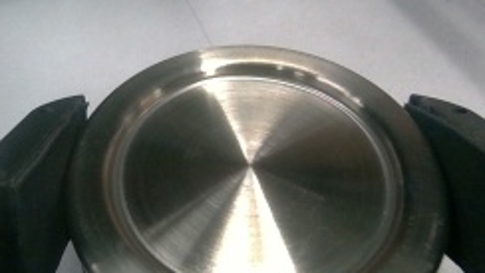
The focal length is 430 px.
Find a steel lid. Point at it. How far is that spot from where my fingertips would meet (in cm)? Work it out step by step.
Where the fingertips would meet: at (240, 122), depth ~ 11.2 cm
Steel lid: at (257, 192), depth ~ 7.4 cm
Forward = object depth - fingertip depth = 7.4 - 11.2 = -3.8 cm
Right of the fingertips ~ 0.0 cm
Down from the fingertips ~ 1.0 cm
Straight-line distance = sqrt(forward**2 + right**2 + down**2) = sqrt((-3.8)**2 + 0.0**2 + 1.0**2) = 3.9 cm
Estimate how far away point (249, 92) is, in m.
0.085
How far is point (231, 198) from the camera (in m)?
0.074
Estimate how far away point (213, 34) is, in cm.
14.8
